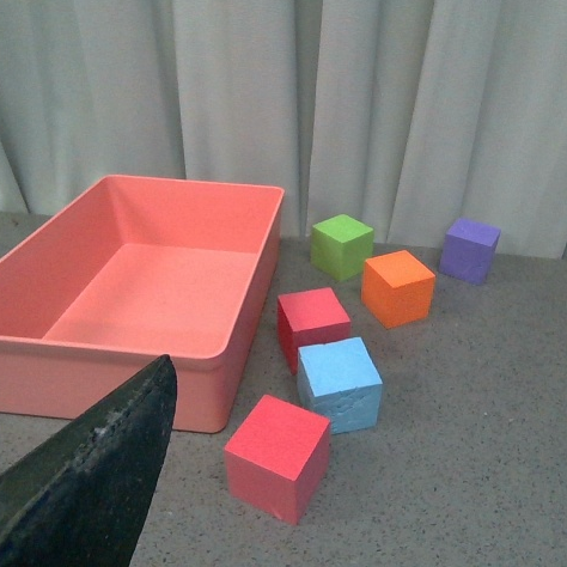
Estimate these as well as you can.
Prompt: In this photo, which way should my eyes move to go from the purple block @ [470, 241] to the red block @ [276, 453], right or left?
Response: left

Prompt: If I tell someone standing where the camera is to look right of the purple block @ [470, 241] to find the smooth blue block @ [337, 376], is that correct advice?
Response: no

Prompt: To bring the camera into contact with one of the smooth blue block @ [337, 376] or the purple block @ [470, 241], which needs less travel?
Response: the smooth blue block

Prompt: Would the camera flash's light be weaker by the time it reached the smooth blue block @ [337, 376] than at the purple block @ [470, 241]?
Response: no

Prompt: In standard image coordinates, where y grows downward, which of the smooth blue block @ [337, 376] or the purple block @ [470, 241] has the smaller y value?
Response: the purple block

